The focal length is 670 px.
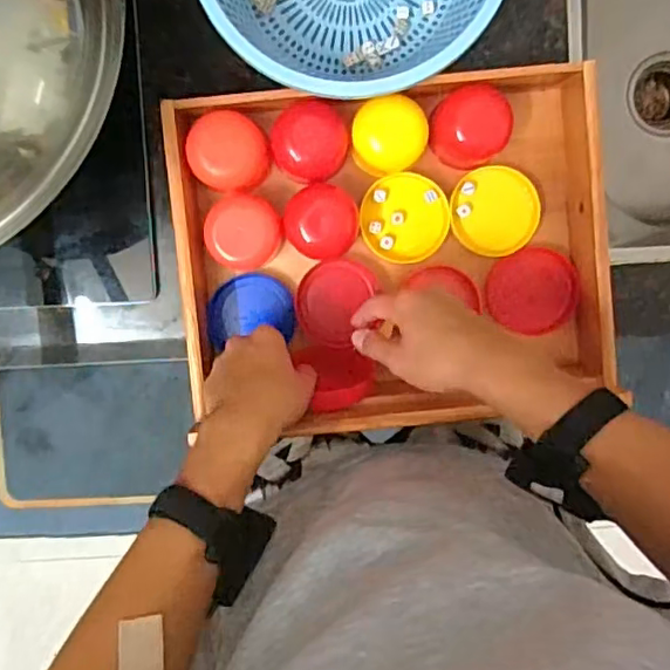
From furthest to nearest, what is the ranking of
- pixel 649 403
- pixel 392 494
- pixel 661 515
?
pixel 649 403 > pixel 392 494 > pixel 661 515

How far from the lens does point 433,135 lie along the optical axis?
0.628m

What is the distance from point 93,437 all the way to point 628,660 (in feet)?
4.942

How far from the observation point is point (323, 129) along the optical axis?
603mm

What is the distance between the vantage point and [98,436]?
1611 mm

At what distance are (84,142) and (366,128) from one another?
0.251 meters

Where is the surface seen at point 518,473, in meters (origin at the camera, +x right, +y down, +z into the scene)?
(0.140, 0.104, 0.521)

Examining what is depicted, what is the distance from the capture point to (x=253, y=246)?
620 millimetres

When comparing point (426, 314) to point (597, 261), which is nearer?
point (426, 314)

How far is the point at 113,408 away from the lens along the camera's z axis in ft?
5.224

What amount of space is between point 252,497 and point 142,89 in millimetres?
417

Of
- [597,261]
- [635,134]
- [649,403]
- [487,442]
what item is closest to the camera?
[597,261]

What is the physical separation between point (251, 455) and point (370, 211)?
286 mm

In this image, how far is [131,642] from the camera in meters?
0.403

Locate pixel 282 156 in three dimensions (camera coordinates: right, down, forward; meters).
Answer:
(-0.049, -0.168, 0.610)

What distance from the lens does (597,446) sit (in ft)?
1.451

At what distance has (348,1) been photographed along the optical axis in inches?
25.13

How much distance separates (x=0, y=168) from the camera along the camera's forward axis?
1.651 feet

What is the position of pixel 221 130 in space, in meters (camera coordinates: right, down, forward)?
(-0.103, -0.187, 0.592)

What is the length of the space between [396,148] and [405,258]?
0.112m

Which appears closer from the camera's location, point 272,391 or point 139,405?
point 272,391

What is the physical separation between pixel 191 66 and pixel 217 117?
0.115m

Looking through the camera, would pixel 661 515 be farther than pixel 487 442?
No
